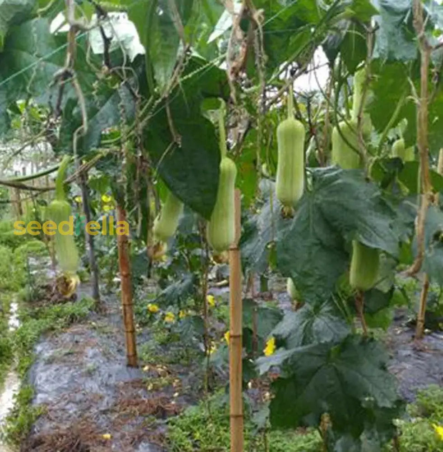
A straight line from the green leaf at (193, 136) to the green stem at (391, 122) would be 0.55 meters long.
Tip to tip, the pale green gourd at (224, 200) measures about 0.30 meters.
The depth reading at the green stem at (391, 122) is 2.34 meters.
